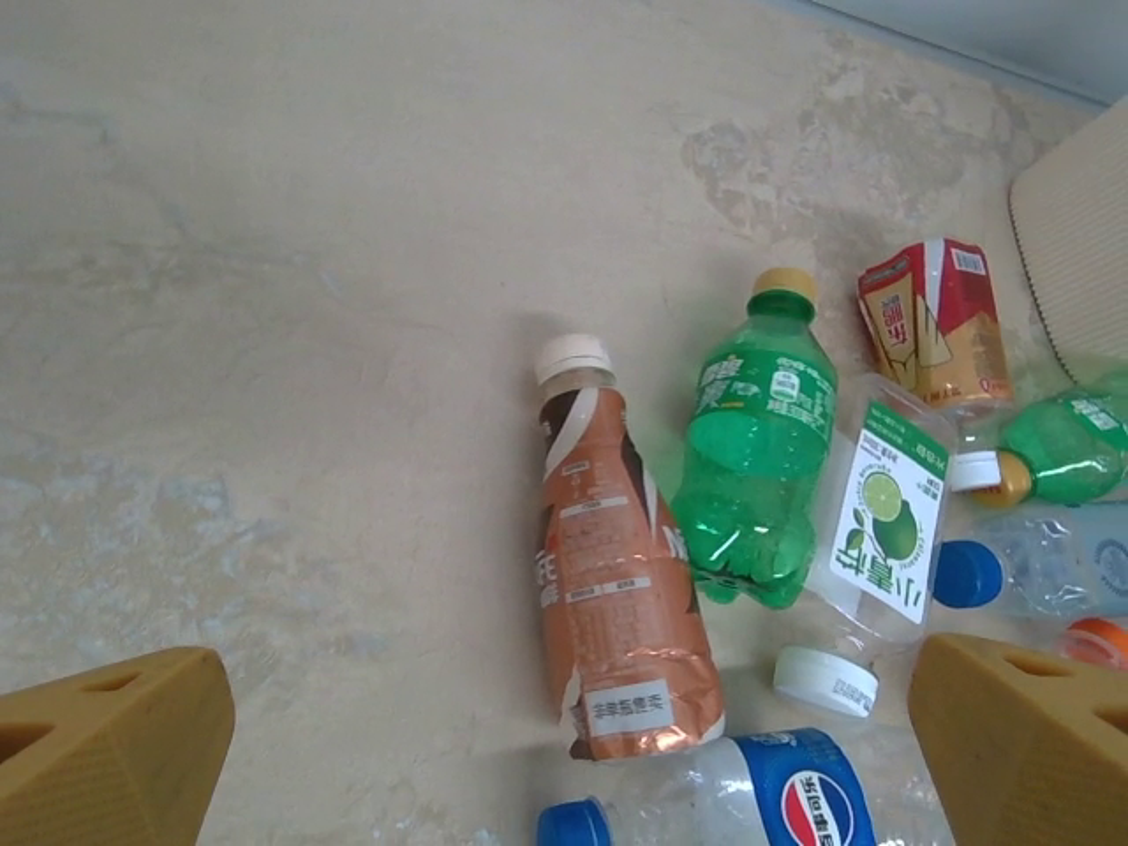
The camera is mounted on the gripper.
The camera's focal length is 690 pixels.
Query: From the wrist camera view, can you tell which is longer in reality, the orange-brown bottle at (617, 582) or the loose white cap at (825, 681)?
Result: The orange-brown bottle
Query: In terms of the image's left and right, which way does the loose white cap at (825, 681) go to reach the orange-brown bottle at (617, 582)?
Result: Left
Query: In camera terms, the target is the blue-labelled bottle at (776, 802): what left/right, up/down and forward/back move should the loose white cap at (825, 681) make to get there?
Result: Left by 3.1 centimeters; down by 2.9 centimeters; back by 3.6 centimeters
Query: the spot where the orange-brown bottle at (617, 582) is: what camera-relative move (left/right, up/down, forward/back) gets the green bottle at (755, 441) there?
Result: Left by 6.0 centimeters; down by 4.7 centimeters; back by 4.5 centimeters
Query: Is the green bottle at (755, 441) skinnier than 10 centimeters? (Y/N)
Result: Y
